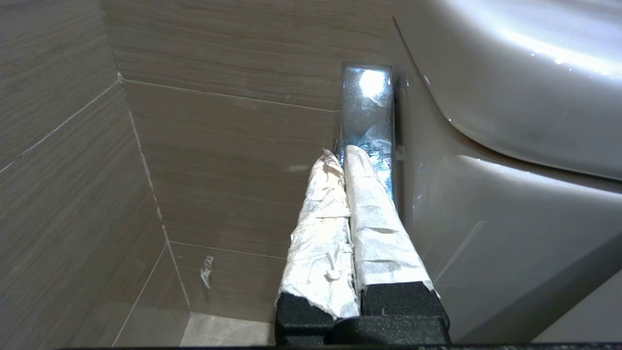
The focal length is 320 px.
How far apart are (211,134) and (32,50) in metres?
0.193

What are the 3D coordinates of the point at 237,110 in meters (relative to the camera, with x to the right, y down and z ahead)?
(-0.092, -0.085, 0.395)

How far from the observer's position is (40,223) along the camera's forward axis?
348 mm

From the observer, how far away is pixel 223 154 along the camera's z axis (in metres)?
0.450

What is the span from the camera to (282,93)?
37.4 centimetres

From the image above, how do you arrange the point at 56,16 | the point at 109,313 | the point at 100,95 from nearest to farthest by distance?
the point at 56,16 < the point at 100,95 < the point at 109,313

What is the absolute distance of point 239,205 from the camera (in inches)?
20.71

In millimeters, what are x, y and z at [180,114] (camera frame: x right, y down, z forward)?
(-165, -81, 399)

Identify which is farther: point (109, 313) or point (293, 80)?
point (109, 313)

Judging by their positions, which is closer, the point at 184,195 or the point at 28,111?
the point at 28,111

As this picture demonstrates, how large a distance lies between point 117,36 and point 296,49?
18.5 centimetres

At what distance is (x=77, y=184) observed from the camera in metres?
0.403

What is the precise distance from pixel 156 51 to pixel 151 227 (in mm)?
346

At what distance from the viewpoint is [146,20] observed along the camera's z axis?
1.036 ft

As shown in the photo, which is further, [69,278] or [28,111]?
[69,278]

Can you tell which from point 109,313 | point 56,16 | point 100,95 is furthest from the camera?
point 109,313

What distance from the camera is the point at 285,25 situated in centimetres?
31.9

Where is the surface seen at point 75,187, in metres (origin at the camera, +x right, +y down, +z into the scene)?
(-0.299, 0.012, 0.400)

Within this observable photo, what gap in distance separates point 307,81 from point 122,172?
1.023 feet

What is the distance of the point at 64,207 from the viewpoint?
1.258 ft

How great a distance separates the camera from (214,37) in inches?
12.90

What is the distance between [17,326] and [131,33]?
1.071ft

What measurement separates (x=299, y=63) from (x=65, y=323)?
436 millimetres
